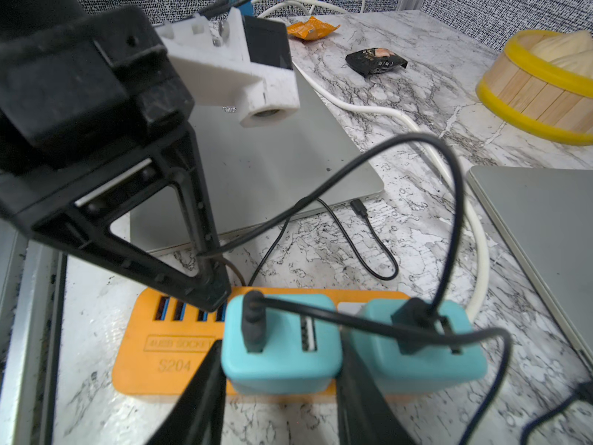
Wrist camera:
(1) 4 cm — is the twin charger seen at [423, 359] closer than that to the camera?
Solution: No
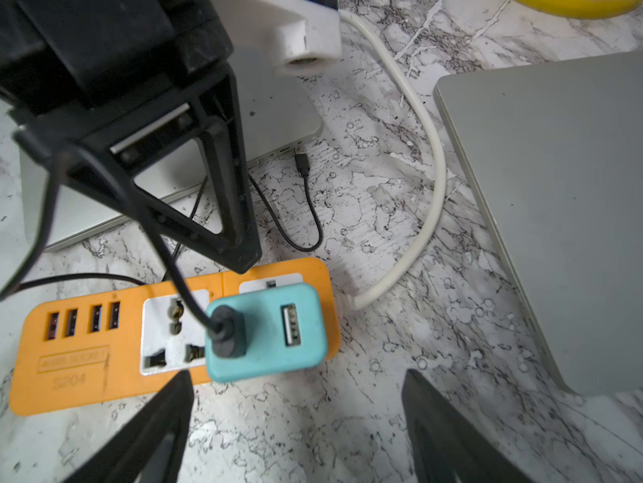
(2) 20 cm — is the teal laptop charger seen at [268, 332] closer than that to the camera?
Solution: Yes
